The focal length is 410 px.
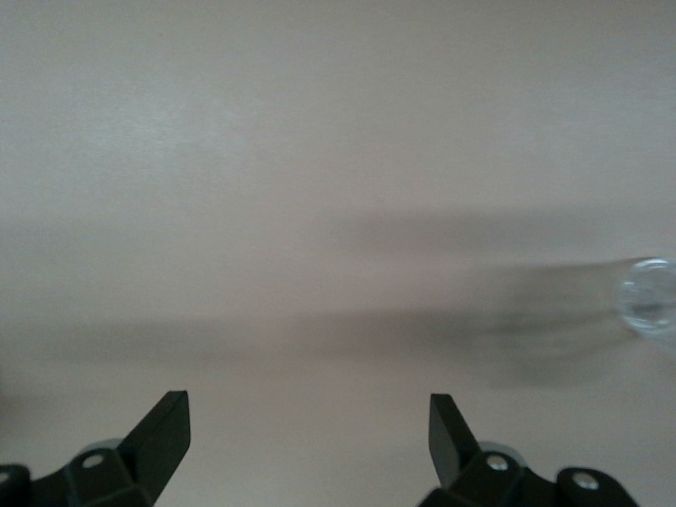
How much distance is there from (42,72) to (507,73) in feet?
1.088

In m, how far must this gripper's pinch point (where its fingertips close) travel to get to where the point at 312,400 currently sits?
0.187

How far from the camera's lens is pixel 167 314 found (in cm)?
32.4

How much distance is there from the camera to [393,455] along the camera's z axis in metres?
0.351

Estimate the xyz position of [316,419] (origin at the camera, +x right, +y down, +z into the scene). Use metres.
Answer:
(-0.021, 0.139, 0.343)

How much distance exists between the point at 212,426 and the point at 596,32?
0.421m

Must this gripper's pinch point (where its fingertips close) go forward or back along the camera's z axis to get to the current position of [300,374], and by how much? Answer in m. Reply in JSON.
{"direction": "forward", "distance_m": 0.171}

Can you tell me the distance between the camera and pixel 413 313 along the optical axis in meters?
0.325

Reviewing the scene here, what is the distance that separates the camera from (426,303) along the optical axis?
323 millimetres

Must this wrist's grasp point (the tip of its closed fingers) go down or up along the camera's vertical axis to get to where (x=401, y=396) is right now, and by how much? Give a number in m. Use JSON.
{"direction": "down", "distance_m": 0.058}

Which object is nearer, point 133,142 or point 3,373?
point 133,142

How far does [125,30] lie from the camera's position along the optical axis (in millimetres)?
284

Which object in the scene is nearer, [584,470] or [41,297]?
[584,470]

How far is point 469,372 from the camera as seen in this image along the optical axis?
1.099 feet

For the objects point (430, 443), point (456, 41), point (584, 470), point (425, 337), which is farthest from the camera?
point (425, 337)

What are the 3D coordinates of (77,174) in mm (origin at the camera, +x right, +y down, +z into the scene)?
(-197, -60, 303)

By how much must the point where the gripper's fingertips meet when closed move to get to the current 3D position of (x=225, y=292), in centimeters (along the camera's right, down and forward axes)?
(-8.0, -3.1, 15.7)

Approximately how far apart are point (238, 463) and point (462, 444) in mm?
296

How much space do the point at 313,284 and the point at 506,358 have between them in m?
0.169

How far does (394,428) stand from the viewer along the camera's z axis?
34.5cm

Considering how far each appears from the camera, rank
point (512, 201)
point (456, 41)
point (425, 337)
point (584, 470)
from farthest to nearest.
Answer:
point (425, 337)
point (512, 201)
point (456, 41)
point (584, 470)

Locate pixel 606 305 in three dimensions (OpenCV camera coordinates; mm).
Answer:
(213, 41, 324)

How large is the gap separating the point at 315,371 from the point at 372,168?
168 mm

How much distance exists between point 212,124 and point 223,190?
0.158 ft

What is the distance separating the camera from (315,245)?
314mm

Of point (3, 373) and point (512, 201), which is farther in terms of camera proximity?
point (3, 373)

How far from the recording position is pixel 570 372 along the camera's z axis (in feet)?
1.101
